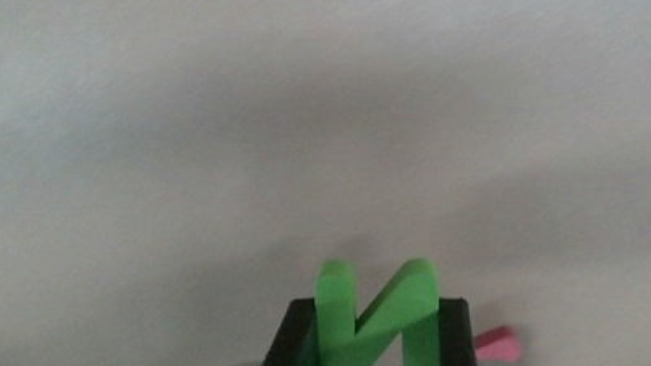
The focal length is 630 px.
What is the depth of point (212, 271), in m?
0.213
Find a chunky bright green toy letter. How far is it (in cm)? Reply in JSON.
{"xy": [404, 310], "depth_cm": 14.4}
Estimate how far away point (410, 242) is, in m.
0.210
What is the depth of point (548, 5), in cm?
19.8
